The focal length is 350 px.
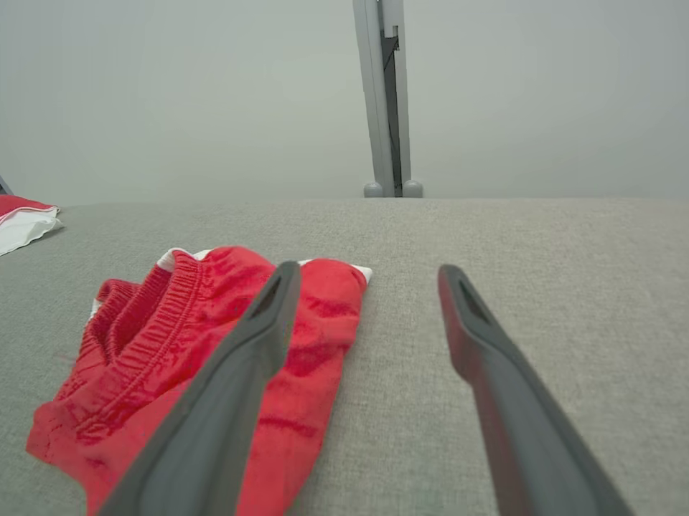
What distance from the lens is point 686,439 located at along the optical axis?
5.50 inches

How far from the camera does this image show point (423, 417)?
0.564ft

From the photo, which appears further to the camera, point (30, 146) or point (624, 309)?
point (30, 146)

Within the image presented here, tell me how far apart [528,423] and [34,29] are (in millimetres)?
989

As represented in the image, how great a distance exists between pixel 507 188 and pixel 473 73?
21.1cm

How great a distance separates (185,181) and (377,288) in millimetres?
684

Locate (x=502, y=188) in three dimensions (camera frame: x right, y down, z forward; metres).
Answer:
(0.294, -0.131, 0.625)

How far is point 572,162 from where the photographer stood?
0.563 m

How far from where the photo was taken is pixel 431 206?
1.175ft

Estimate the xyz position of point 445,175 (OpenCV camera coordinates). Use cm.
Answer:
(19.0, -15.6, 64.4)

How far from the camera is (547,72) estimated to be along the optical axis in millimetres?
500

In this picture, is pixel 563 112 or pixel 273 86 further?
pixel 273 86

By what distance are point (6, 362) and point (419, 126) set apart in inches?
23.46

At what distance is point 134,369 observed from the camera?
6.90 inches

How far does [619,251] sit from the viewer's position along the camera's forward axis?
0.810ft

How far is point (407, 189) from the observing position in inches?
26.24

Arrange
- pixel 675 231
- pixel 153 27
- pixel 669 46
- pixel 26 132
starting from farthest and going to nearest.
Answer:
pixel 26 132
pixel 153 27
pixel 669 46
pixel 675 231

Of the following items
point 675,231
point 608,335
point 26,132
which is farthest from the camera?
point 26,132

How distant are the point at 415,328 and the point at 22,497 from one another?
225 millimetres

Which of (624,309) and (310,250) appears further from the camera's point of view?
(310,250)

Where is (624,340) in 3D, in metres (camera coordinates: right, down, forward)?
(0.160, 0.048, 0.185)

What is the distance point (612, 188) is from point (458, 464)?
2.062ft

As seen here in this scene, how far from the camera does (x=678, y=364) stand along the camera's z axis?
0.550ft
